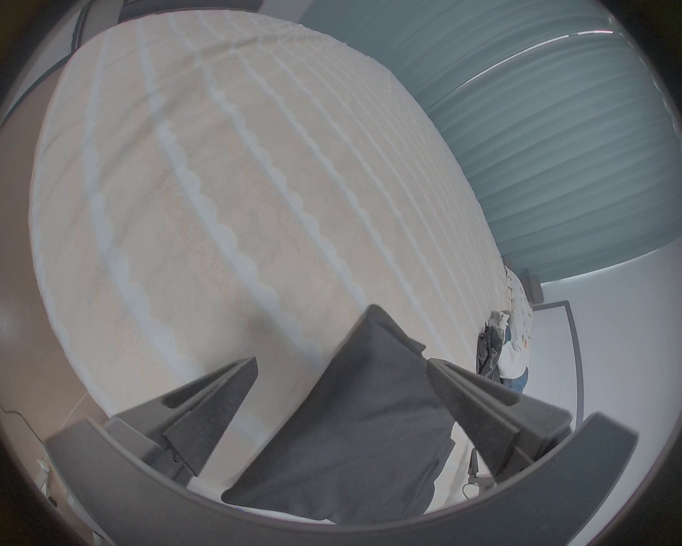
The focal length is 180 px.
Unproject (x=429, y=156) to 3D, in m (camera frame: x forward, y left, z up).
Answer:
(0.493, -0.287, 0.371)

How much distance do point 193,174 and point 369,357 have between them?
0.222 metres

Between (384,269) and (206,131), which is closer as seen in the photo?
(206,131)

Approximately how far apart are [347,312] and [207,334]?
123 millimetres

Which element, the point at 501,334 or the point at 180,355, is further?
the point at 501,334

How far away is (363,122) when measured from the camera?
29.4 centimetres

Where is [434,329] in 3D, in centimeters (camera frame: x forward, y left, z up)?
(26.8, -15.0, -9.0)

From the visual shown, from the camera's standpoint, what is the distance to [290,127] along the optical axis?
0.612ft

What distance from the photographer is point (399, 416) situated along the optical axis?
6.43 inches

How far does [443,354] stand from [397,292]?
0.527 ft

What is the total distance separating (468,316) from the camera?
1.233 feet

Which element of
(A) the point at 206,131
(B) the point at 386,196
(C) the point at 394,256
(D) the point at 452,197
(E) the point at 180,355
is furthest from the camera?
(D) the point at 452,197

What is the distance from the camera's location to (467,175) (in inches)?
44.06

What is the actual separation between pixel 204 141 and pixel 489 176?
162.5 cm

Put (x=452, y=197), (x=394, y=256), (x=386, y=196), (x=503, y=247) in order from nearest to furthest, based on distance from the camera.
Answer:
(x=394, y=256) < (x=386, y=196) < (x=452, y=197) < (x=503, y=247)

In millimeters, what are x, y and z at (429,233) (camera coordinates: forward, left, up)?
(329, -171, 76)

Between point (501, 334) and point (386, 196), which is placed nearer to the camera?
point (386, 196)

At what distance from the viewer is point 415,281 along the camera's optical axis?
10.30 inches

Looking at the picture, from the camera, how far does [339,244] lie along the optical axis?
192mm

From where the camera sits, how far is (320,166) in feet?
0.660

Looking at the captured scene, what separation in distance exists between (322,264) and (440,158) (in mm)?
731

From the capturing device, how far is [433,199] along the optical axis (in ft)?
1.293

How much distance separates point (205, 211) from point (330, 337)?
0.149m
